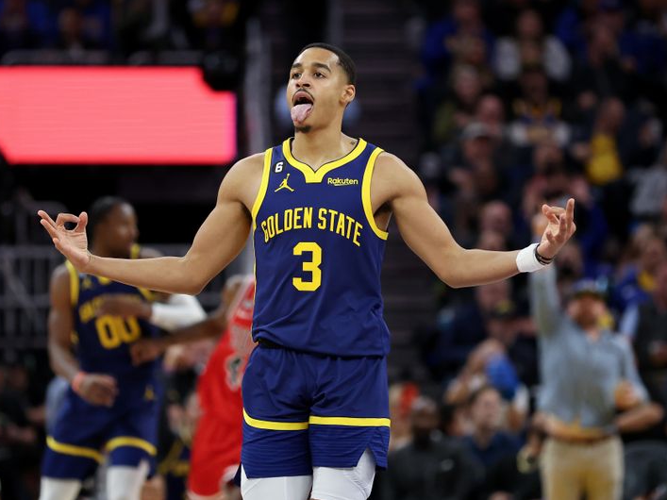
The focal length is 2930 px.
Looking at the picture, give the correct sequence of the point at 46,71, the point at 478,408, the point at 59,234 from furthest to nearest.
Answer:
the point at 46,71 → the point at 478,408 → the point at 59,234

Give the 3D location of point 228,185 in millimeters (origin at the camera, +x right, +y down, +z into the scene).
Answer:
(-399, -246, 11141)

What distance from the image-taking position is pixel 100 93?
29.4 m

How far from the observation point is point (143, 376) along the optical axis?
54.9 ft

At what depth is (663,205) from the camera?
1127 inches

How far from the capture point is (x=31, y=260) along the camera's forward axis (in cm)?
2921

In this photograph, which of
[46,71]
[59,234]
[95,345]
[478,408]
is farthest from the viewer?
[46,71]

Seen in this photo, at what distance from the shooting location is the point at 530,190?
28905 mm

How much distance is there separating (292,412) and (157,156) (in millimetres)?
18579

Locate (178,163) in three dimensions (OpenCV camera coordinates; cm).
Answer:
(-154, -86, 2919)

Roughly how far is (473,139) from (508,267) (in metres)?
19.7

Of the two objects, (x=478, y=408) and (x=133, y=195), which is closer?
(x=478, y=408)

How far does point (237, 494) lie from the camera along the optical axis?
757 inches

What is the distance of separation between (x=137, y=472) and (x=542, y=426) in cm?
674

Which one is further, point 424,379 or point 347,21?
point 347,21

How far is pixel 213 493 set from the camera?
17.5 m

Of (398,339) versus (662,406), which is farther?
(398,339)

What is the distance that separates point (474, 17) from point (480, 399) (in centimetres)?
1089

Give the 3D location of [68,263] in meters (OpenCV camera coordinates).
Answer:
(-1.54, 0.08, 17.00)

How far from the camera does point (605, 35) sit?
3384 cm

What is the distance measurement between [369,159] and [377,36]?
23.3 metres

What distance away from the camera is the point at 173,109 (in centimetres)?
2925

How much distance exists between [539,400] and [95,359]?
649cm
